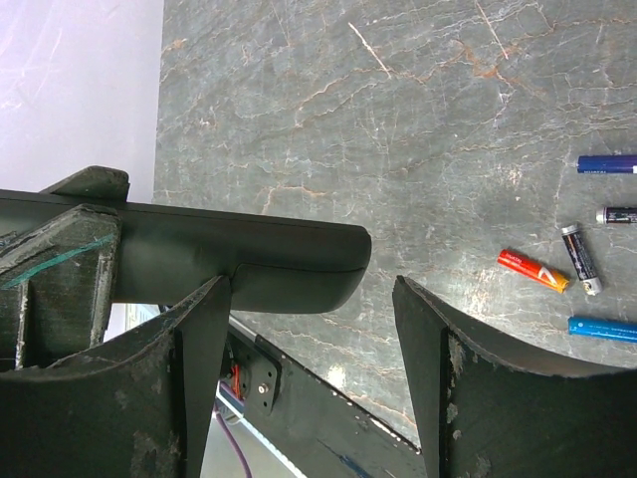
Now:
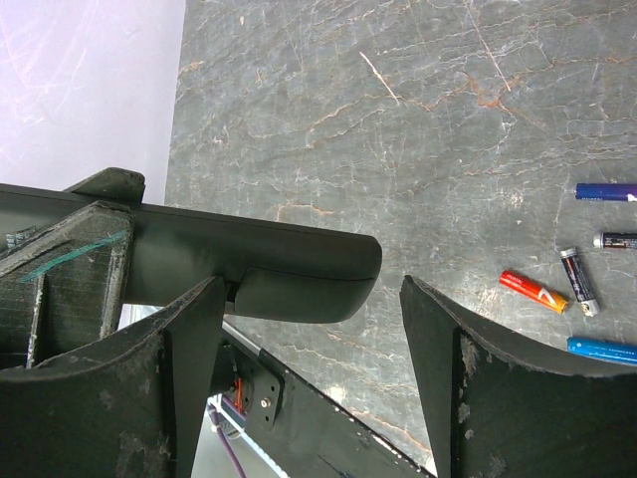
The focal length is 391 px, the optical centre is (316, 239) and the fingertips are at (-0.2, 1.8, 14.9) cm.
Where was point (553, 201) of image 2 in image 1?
[554, 176]
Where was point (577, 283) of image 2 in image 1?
[579, 261]
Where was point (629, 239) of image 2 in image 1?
[634, 214]
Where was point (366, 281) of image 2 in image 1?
[358, 271]
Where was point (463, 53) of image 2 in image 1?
[457, 19]
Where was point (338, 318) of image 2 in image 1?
[331, 308]
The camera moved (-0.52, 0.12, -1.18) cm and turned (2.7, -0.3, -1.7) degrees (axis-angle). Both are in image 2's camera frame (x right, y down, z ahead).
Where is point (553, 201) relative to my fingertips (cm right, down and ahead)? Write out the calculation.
Match in image 1: (554, 176)
Lens distortion: small
With the camera's turn undone = (554, 176) rotated by (-2.7, 0.3, 1.7) degrees = (557, 202)
Disparity in x = 557 − 553 = 4 px, too small to triangulate
Depth by eye ≈ 25.4 cm
Right of the camera ≈ 15.6 cm
Down from the camera ≈ -2.5 cm
Offset = (right, down, depth) − fingertips = (15.6, -2.5, 25.4) − (-0.2, 1.8, 14.9) = (15.8, -4.3, 10.5) cm
Between the fingers? no
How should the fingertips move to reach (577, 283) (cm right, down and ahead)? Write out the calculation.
Match in image 1: (579, 261)
Lens distortion: small
With the camera's turn undone = (579, 261) rotated by (-2.7, 0.3, 1.7) degrees = (582, 288)
Disparity in x = 582 − 577 = 5 px, too small to triangulate
Depth by eye ≈ 23.9 cm
Right of the camera ≈ 16.2 cm
Down from the camera ≈ 2.7 cm
Offset = (right, down, depth) − fingertips = (16.2, 2.7, 23.9) − (-0.2, 1.8, 14.9) = (16.4, 0.9, 9.0) cm
Between the fingers? no
